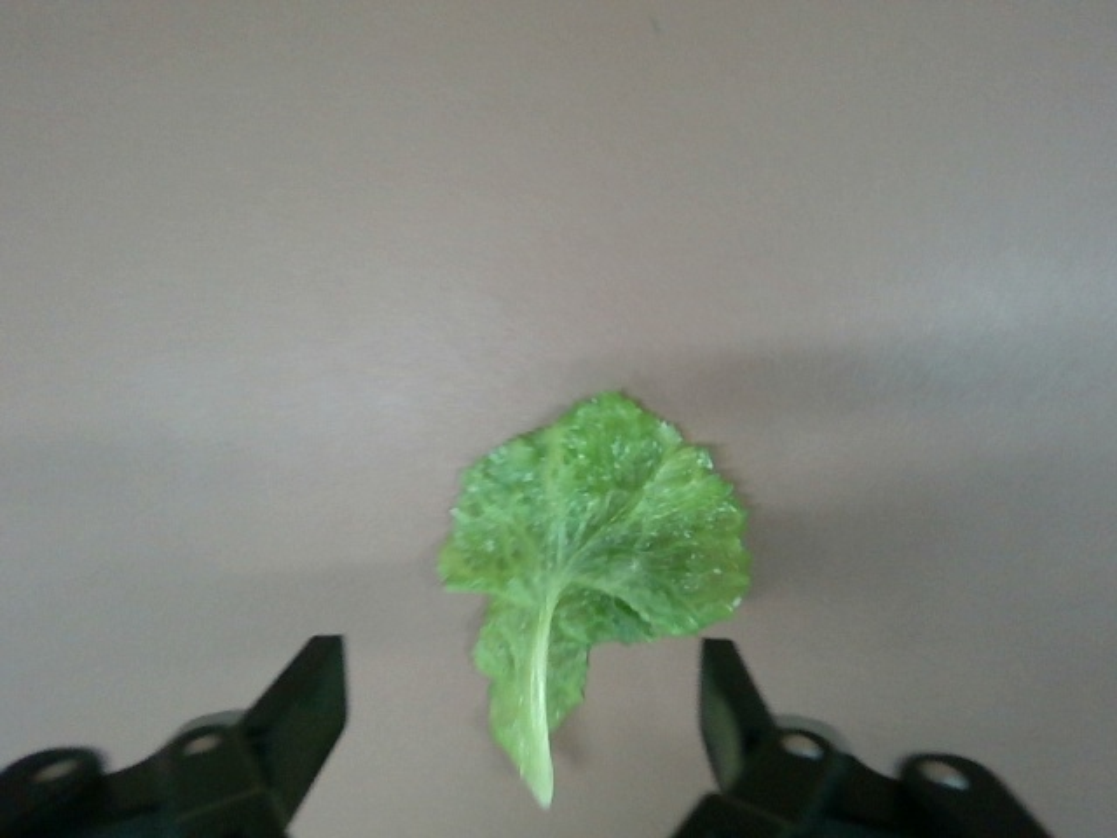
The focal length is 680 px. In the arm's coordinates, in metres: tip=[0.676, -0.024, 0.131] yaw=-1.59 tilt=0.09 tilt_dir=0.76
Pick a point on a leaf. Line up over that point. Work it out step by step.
Leaf: pixel (599, 524)
Going straight down, the gripper lands at: (558, 566)
Error right in the image ≈ 0.018 m
Error up in the image ≈ 0.017 m
Image right, in the arm's axes = (cos(yaw), sin(yaw)) = (cos(-1.59), sin(-1.59)) = (-0.019, -1.000)
Image up, in the arm's axes = (-sin(yaw), cos(yaw)) = (1.000, -0.019)
Move = error right * image right + error up * image up = 0.018 * (-0.019, -1.000) + 0.017 * (1.000, -0.019) = (0.017, -0.018) m
Goal = tip + move = (0.676, -0.024) + (0.017, -0.018) = (0.693, -0.042) m
Distance to move = sqrt(0.017^2 + (-0.018)^2) = 0.025 m
Lined up already (within 0.02 m)? 0.025 >= 0.02, so no
